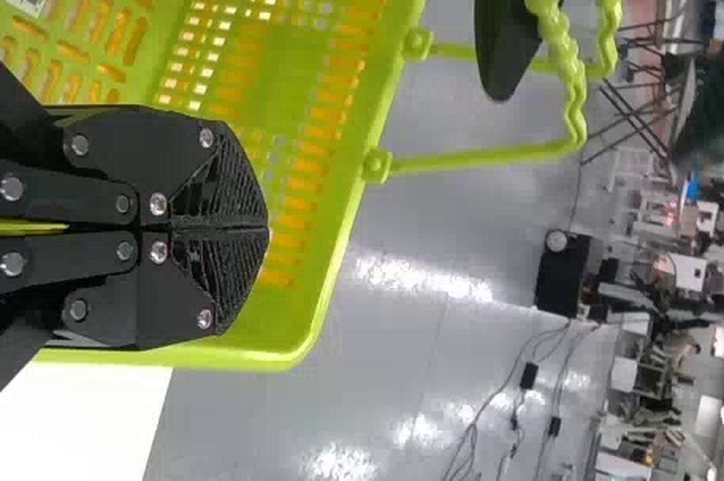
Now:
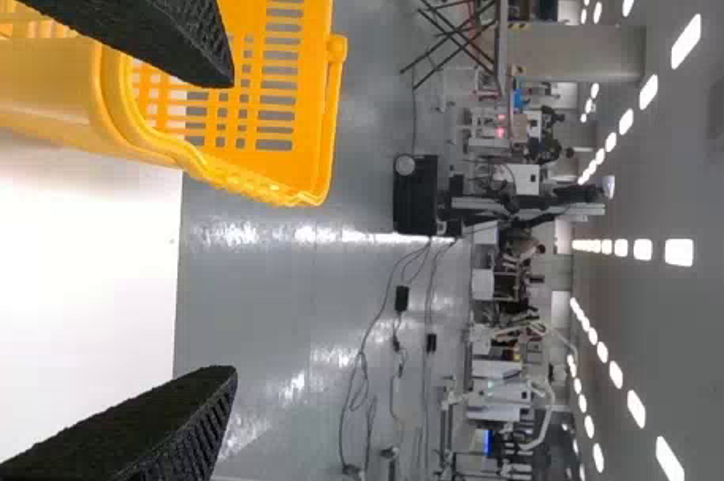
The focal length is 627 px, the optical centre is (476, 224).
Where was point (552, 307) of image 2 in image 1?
[699, 413]
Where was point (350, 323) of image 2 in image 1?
[467, 392]
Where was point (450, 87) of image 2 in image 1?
[621, 168]
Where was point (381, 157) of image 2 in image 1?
[533, 228]
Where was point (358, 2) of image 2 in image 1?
[536, 74]
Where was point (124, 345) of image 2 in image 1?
[75, 444]
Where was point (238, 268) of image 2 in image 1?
[357, 320]
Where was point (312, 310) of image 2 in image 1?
[428, 374]
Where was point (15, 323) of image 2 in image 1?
out of view
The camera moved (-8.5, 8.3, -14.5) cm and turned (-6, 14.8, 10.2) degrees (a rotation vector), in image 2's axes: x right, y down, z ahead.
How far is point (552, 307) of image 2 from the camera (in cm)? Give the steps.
Same point in image 1: (699, 413)
Lens distortion: small
Without the rotation = (699, 413) rotated by (6, -14.8, -10.2) degrees = (548, 309)
Disparity in x = 548 - 552 = -4 px, too small to triangulate
Estimated depth: about 915.2 cm
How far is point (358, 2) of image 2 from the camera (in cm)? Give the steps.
Same point in image 1: (536, 74)
Lens distortion: small
Without the rotation = (536, 74) rotated by (6, -14.8, -10.2) degrees = (338, 6)
Disparity in x = 338 - 358 = -20 px
Pixels from centre = 338 - 476 = -138 px
Depth = (focal length * move right - pixels from centre * move ahead) / disparity = (627 * (-8.5) - (-138) * (-14.5)) / (-20) = (-5329.5 - 2001) / (-20) = -7330.5 / (-20) = 366.5 cm
